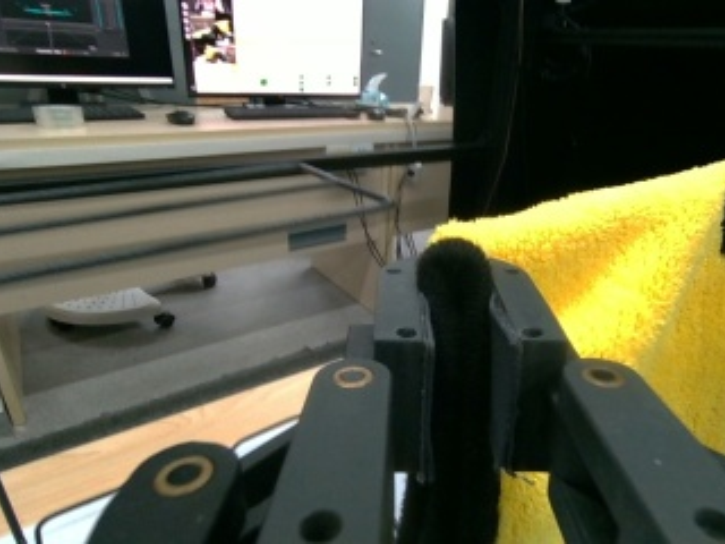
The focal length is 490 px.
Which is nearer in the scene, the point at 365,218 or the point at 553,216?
the point at 553,216

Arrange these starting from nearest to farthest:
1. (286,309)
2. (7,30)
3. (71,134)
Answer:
(71,134), (7,30), (286,309)

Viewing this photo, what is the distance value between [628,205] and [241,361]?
1.59m

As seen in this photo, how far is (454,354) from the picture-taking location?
0.248ft

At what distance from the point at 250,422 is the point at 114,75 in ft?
4.57

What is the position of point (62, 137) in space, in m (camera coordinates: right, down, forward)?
(-0.681, -0.307, 1.167)

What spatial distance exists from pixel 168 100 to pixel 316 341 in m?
0.94

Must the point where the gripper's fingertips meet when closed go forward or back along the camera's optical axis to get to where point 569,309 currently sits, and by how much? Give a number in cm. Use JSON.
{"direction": "forward", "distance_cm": 2.7}

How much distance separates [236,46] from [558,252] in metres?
1.70

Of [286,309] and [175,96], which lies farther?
[286,309]

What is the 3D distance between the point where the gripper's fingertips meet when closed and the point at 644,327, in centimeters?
7.0

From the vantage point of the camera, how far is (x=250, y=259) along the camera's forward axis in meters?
1.56

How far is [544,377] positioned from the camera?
0.06 meters

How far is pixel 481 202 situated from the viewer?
151.5cm

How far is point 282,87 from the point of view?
1.72 meters

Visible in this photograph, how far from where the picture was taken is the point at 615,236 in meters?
0.14

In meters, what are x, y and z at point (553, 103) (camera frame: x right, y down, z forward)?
(0.572, -0.504, 1.426)

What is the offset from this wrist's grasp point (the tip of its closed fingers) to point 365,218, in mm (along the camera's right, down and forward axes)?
(-4, -190, 1580)

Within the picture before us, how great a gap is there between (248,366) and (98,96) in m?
0.97

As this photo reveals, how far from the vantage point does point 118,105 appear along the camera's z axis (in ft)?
5.12

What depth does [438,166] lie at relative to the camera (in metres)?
1.72

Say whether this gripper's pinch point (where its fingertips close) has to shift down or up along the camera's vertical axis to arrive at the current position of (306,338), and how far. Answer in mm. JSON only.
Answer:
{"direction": "down", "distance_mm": 228}

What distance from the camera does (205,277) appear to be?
208.5 centimetres

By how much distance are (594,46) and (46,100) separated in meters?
1.60

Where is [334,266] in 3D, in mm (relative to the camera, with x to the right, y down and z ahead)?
(-118, -24, 2133)

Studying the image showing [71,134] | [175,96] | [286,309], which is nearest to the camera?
[71,134]
